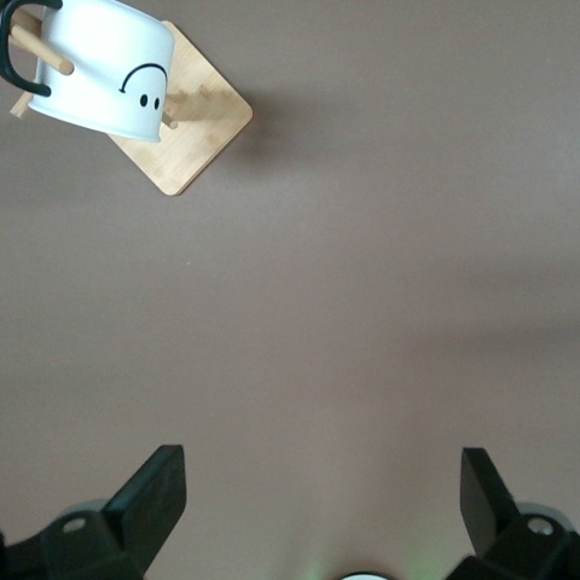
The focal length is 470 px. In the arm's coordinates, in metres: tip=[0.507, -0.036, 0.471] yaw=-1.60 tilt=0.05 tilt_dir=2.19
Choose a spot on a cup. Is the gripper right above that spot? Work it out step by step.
Cup: at (120, 48)
Where the gripper would land: (361, 298)
Error right in the picture ≈ -0.149 m
Error up in the picture ≈ 0.212 m
Picture right, in the arm's axes = (cos(yaw), sin(yaw)) = (cos(-1.60), sin(-1.60)) = (-0.029, -1.000)
Picture up, in the arm's axes = (-sin(yaw), cos(yaw)) = (1.000, -0.029)
Move = error right · picture right + error up · picture up = -0.149 · (-0.029, -1.000) + 0.212 · (1.000, -0.029) = (0.216, 0.143) m
New position = tip + move = (0.507, -0.036) + (0.216, 0.143) = (0.723, 0.107) m
Length of the move = √(0.216² + 0.143²) = 0.259 m
Lined up (within 0.02 m)? 0.259 ≥ 0.02, so no
